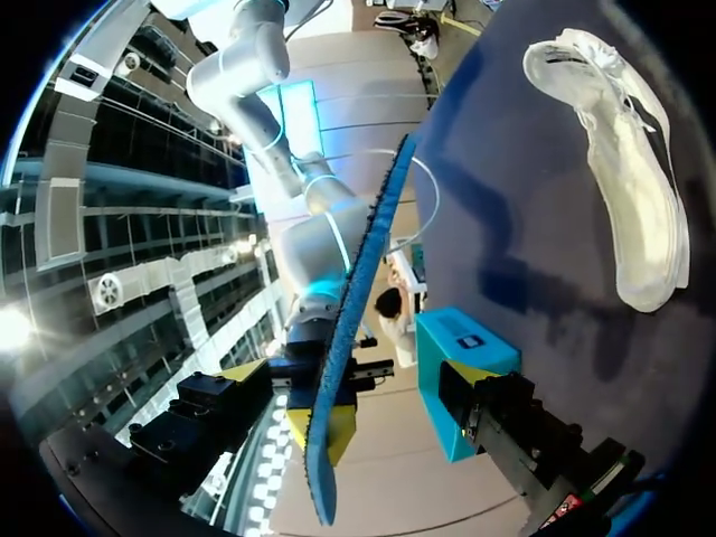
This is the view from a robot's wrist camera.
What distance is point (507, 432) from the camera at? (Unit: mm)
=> 46 millimeters
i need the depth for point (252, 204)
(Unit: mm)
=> 6316 millimeters
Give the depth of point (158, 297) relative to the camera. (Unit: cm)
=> 324 centimeters
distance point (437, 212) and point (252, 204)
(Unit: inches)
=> 266 inches
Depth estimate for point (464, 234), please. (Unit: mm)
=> 586 millimeters
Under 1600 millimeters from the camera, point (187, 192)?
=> No
